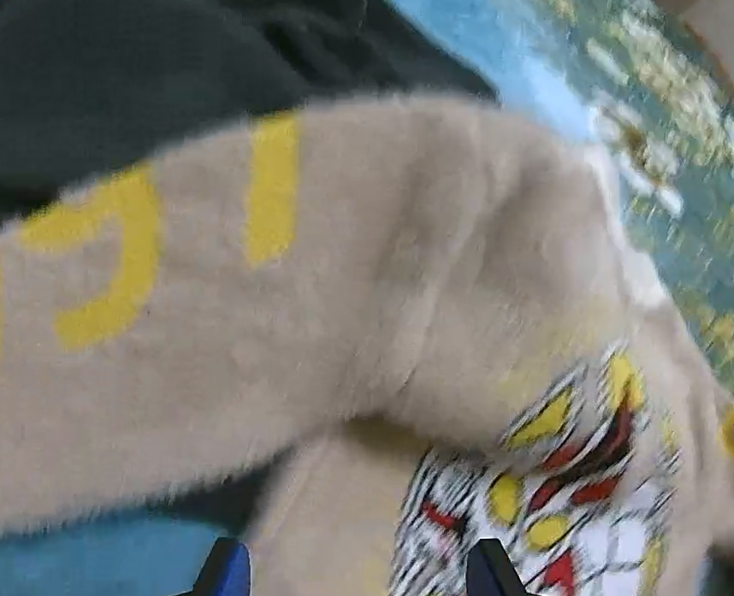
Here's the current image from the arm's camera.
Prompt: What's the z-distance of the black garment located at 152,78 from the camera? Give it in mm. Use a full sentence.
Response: The black garment located at 152,78 appears at a camera distance of 228 millimeters.

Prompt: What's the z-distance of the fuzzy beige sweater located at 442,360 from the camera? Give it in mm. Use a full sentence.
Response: The fuzzy beige sweater located at 442,360 appears at a camera distance of 210 millimeters.

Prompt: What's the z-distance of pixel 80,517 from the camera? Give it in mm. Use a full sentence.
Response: Pixel 80,517 appears at a camera distance of 177 millimeters.

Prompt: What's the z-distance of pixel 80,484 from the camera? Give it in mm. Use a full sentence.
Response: Pixel 80,484 appears at a camera distance of 167 millimeters.

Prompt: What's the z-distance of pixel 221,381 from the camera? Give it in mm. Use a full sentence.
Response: Pixel 221,381 appears at a camera distance of 186 millimeters.

